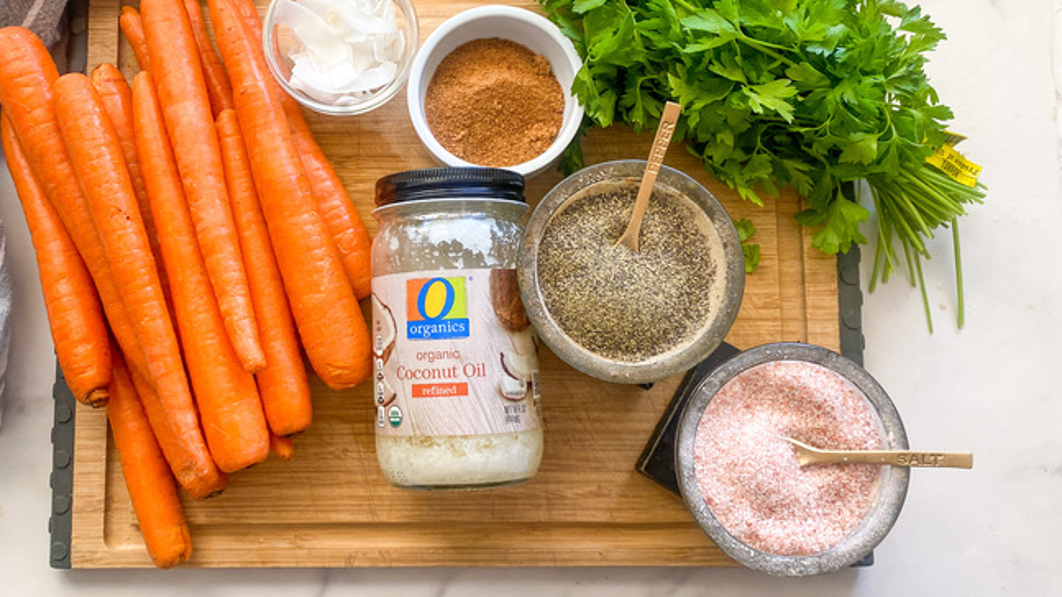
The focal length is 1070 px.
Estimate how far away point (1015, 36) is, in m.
0.526
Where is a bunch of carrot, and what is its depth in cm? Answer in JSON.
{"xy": [186, 243], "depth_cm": 47.9}
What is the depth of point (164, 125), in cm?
48.9
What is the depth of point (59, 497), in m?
0.498
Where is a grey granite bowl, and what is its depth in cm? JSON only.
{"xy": [878, 504], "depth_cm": 43.2}
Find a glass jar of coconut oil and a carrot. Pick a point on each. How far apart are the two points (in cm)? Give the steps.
Glass jar of coconut oil: at (453, 332), depth ≈ 43.2 cm
Carrot: at (63, 191), depth ≈ 48.4 cm
Difference across the image ≈ 18.6 cm
Depth difference = 48.4 − 43.2 = 5.2 cm
Distance = √(difference across the image² + depth difference²) = √(18.6² + 5.2²) = 19.3 cm
